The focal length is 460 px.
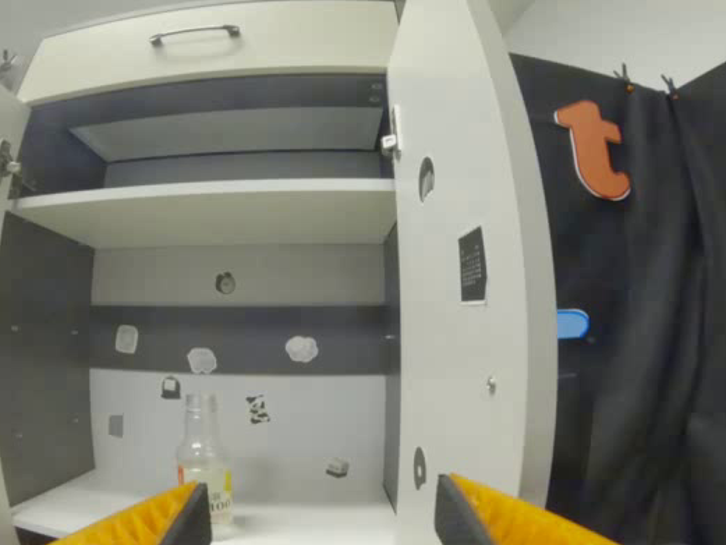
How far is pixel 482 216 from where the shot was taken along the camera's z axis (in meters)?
0.220

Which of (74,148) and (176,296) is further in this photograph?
(176,296)

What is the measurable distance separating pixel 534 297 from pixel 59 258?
653 mm

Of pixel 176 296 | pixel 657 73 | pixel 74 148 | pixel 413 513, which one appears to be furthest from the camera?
pixel 657 73

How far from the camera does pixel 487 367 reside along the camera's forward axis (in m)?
0.212

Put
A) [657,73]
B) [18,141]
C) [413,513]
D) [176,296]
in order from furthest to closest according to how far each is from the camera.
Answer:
[657,73]
[176,296]
[18,141]
[413,513]

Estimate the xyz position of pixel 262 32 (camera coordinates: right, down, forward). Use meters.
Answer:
(-0.114, -0.338, 0.468)

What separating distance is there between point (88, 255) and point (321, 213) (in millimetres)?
437

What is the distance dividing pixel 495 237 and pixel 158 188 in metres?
0.386

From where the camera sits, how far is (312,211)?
21.04 inches

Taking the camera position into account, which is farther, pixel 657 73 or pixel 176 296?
pixel 657 73

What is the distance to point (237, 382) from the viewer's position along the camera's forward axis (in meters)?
0.707

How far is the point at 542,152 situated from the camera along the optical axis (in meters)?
0.840

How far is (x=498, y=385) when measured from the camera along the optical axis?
19.6 cm

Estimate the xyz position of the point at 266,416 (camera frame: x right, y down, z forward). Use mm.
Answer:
(-159, 275, 703)

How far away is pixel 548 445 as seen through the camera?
0.166 metres

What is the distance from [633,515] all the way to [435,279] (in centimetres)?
97.4

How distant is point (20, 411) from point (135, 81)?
50.1cm

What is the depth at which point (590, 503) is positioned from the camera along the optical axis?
765 millimetres

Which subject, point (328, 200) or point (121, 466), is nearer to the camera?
point (328, 200)

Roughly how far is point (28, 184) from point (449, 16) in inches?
21.02

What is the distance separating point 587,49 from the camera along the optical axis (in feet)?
4.174

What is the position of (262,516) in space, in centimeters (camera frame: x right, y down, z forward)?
(-13.9, 40.5, 55.1)
